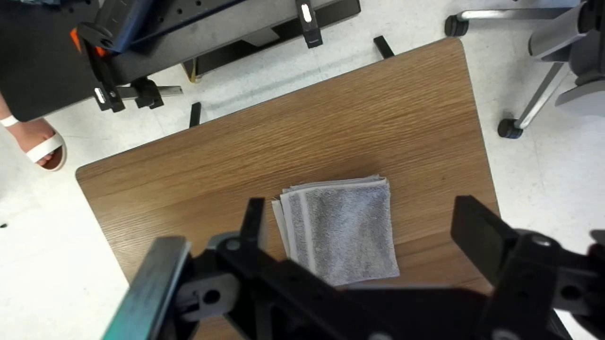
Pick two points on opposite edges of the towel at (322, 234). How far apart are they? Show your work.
Physical span ≈ 17.8 cm
Edges: (282, 239), (392, 226)
Span in pixels = √((392 − 282)² + (239 − 226)²) = 111 px
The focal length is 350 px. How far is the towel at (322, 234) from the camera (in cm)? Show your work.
Depth = focal length × physical span / span in pixels = 350 × 17.8 / 111 = 56.1 cm
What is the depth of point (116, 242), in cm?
59.4
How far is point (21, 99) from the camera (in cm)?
50.8
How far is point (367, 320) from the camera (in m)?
0.075
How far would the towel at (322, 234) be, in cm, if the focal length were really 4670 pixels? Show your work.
Depth = focal length × physical span / span in pixels = 4670 × 17.8 / 111 = 748.9 cm
